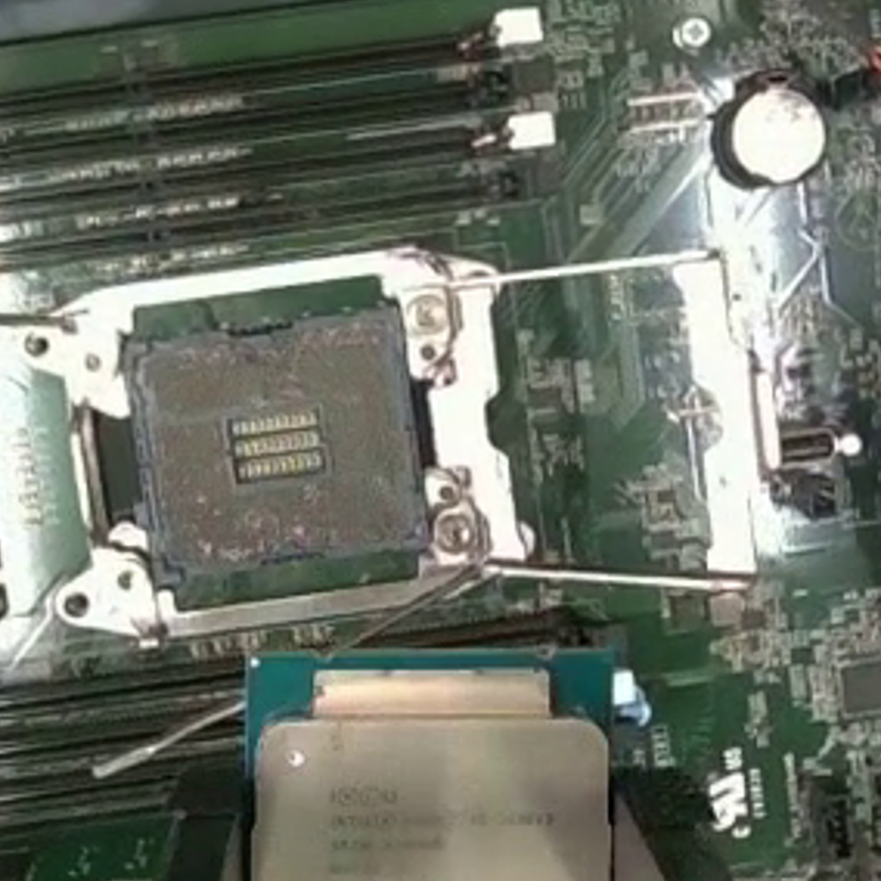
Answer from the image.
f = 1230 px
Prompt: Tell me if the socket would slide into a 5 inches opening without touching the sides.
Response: Yes

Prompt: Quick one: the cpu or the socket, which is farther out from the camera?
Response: The socket

